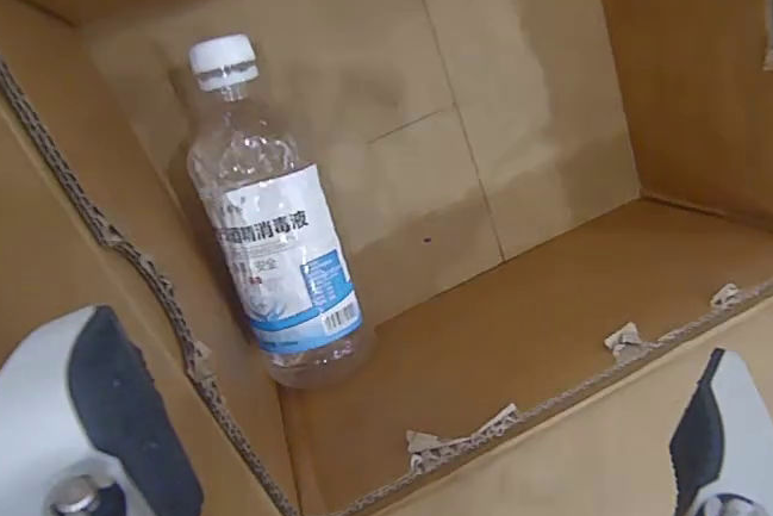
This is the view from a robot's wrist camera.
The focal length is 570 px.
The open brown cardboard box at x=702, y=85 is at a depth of twelve inches.
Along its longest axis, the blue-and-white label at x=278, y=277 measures four inches.
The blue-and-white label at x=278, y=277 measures two inches across.
